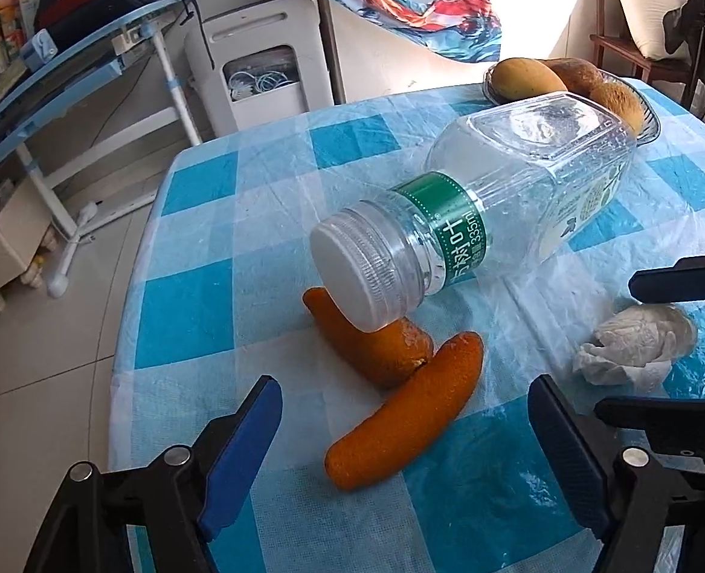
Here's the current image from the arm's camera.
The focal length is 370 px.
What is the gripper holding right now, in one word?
Nothing

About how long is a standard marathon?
A standard marathon is about 42.2 kilometres long.

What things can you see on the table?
There is a clear plastic bottle lying on its side, two orange carrot-like items, a crumpled white tissue and a bowl of brownish-yellow, fruit-like items.

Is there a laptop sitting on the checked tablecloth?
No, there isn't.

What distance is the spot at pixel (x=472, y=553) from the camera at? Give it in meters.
approx. 0.090 m

